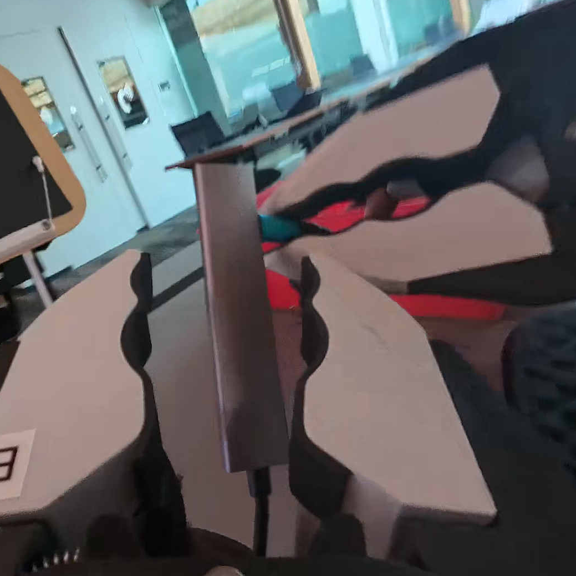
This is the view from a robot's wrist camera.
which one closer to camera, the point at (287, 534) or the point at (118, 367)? The point at (287, 534)
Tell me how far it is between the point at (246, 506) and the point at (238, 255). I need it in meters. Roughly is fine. 0.17 m
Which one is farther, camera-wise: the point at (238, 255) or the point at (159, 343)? The point at (159, 343)
